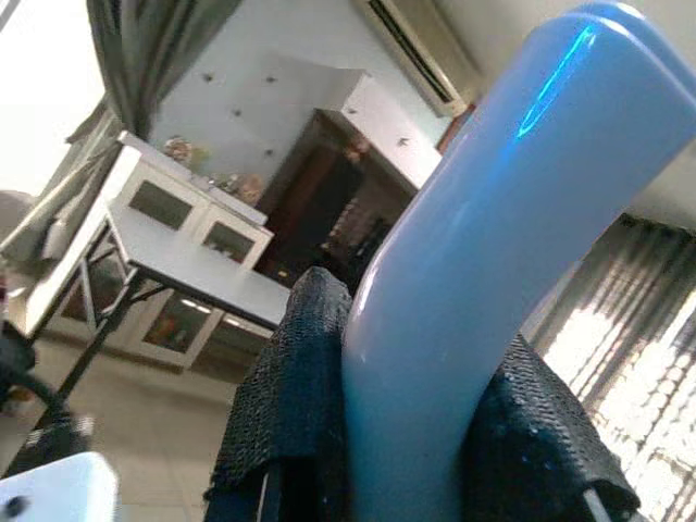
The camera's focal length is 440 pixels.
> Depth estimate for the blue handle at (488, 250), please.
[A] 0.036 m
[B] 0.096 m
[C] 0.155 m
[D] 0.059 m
D
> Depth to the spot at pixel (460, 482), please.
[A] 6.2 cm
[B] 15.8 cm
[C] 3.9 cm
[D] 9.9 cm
A
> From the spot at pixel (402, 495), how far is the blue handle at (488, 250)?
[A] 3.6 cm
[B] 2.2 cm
A
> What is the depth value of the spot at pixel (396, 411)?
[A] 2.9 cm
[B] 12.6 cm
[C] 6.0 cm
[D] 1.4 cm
C
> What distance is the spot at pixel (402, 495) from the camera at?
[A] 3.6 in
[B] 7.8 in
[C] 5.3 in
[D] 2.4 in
D
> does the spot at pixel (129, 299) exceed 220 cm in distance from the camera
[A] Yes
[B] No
B
